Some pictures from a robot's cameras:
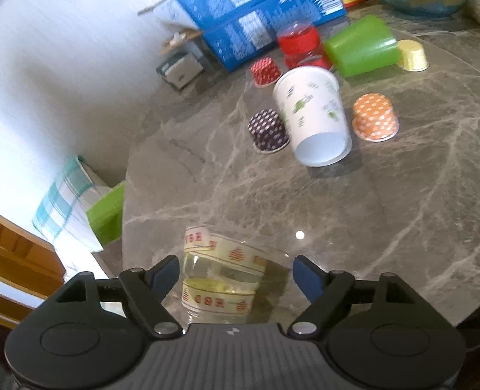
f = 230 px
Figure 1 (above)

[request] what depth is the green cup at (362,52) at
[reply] 21.2 cm
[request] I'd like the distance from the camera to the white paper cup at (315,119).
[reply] 17.9 cm
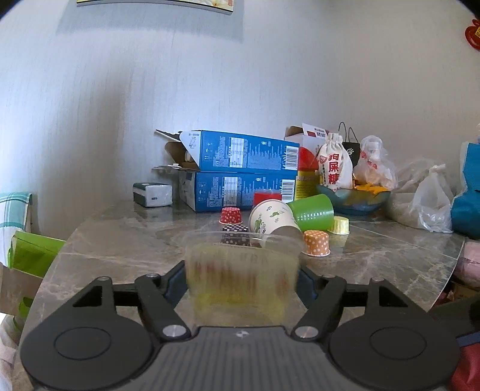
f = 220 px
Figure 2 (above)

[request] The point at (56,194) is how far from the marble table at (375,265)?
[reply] 87.7 cm
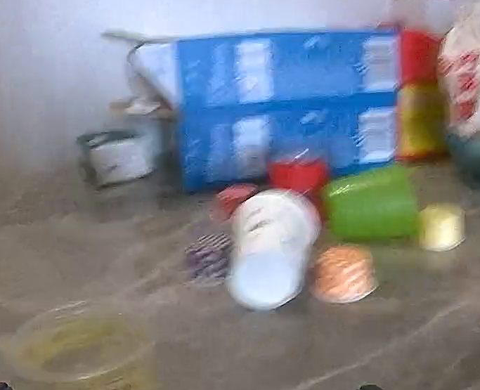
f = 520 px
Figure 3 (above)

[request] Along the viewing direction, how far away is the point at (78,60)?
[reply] 86.1 cm
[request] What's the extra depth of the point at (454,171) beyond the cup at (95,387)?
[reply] 50.3 cm
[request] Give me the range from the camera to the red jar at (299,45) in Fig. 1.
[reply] 25.8 cm
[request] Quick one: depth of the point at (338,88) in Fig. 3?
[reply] 69.8 cm
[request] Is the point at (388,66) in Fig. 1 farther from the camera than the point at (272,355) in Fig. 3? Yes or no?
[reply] no
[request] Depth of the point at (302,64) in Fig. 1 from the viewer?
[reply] 27.9 cm
